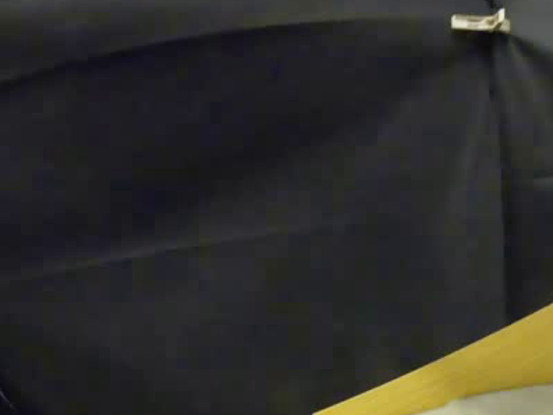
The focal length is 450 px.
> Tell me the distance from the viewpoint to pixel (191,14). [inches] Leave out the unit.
20.8
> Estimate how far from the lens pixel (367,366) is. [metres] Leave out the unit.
0.739
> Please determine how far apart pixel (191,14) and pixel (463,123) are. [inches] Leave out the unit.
17.4
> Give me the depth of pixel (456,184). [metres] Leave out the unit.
0.659
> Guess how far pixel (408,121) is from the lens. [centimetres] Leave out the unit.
62.5
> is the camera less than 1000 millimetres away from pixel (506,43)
yes
